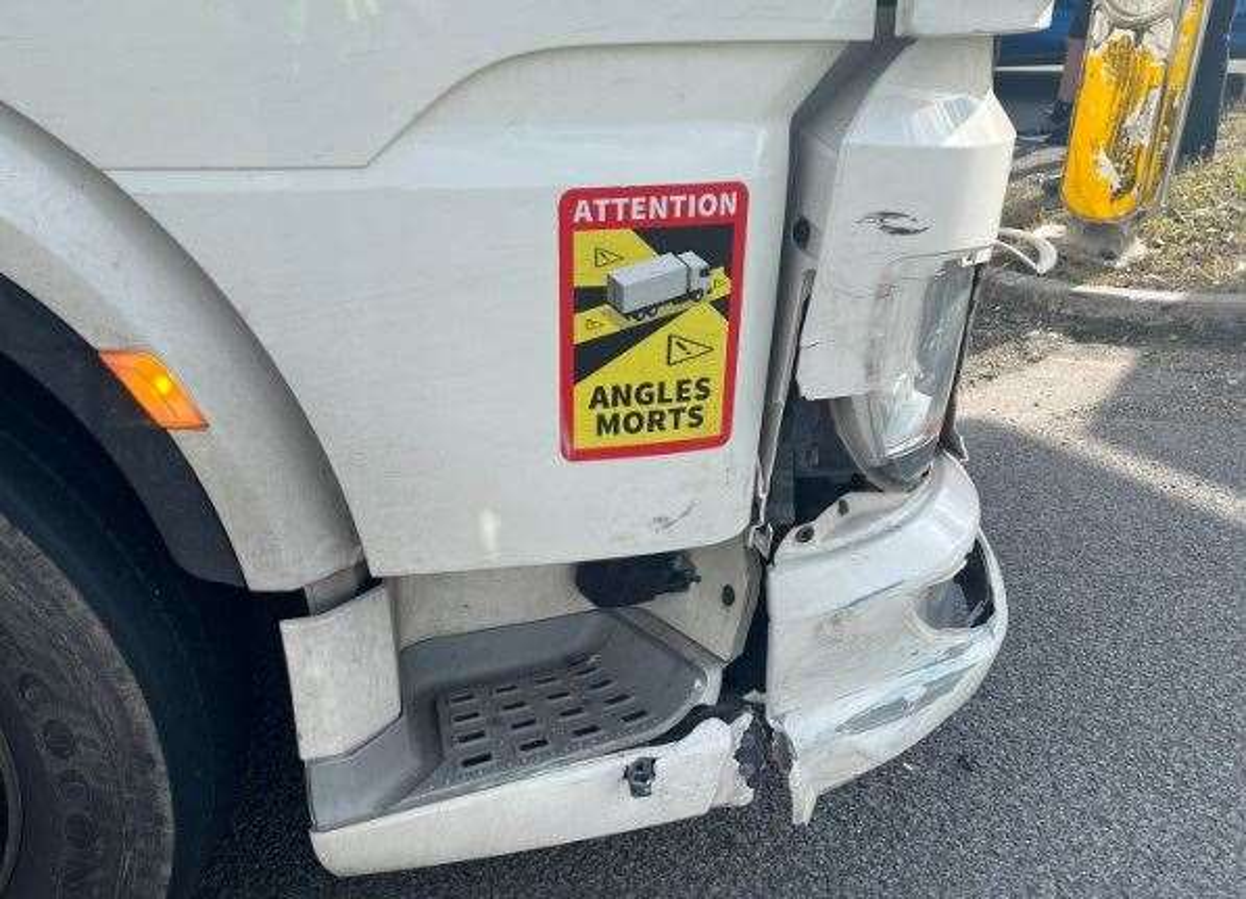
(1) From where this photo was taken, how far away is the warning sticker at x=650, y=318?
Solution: 148.9 cm
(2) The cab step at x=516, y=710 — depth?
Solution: 175.7 cm
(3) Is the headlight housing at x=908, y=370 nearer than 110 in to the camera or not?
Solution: yes
